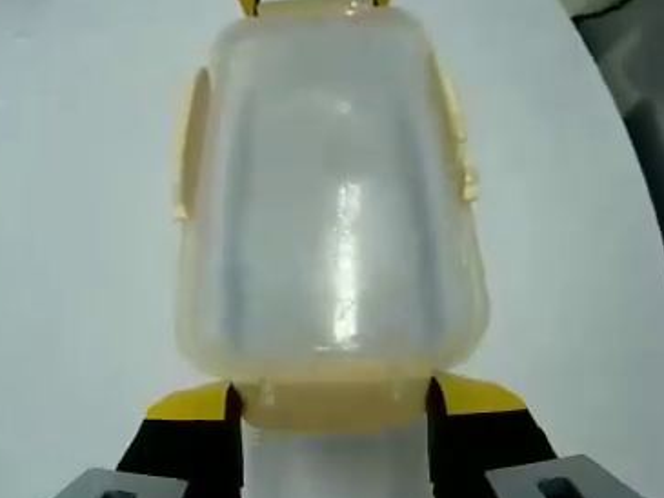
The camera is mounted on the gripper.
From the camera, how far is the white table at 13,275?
About 20.8 centimetres.
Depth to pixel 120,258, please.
About 21.0 centimetres.
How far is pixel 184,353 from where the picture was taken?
About 19.2 centimetres.
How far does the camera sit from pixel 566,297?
About 19.3 centimetres.
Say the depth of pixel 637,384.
About 17.2 centimetres.
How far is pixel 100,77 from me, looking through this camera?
About 25.8 centimetres.
